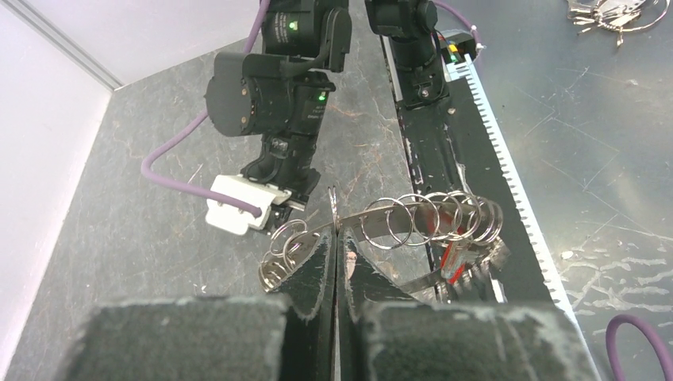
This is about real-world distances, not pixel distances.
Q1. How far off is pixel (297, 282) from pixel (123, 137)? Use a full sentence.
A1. The segment joining pixel (123, 137) and pixel (297, 282) has a length of 85.4cm.

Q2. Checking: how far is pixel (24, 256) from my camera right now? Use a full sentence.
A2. From the viewpoint of this photo, pixel (24, 256) is 64.5cm away.

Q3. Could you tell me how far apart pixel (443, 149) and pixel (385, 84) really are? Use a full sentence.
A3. Pixel (443, 149) and pixel (385, 84) are 17.3cm apart.

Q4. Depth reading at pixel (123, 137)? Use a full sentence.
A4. Pixel (123, 137) appears at a camera distance of 77.4cm.

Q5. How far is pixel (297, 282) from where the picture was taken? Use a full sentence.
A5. Relative to the camera, pixel (297, 282) sits at a depth of 8.9cm.

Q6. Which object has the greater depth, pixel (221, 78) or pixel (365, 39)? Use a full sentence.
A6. Comparing pixel (221, 78) with pixel (365, 39), the object at greater depth is pixel (365, 39).

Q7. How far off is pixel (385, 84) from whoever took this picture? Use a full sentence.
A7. From where the picture was taken, pixel (385, 84) is about 58.4cm away.

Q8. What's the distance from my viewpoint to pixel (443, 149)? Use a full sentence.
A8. From the lens, pixel (443, 149) is about 48.5cm away.

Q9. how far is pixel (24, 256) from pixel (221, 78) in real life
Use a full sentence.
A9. The segment joining pixel (221, 78) and pixel (24, 256) has a length of 66.1cm.

